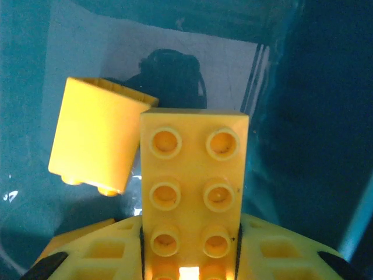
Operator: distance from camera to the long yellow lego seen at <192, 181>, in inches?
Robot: 2.8in
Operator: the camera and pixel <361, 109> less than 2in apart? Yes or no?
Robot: no
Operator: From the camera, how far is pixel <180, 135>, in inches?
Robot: 2.6in
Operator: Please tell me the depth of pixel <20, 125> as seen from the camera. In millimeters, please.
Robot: 114mm
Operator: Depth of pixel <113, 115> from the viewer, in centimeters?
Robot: 8.5cm
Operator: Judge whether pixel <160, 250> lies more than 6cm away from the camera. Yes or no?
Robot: yes
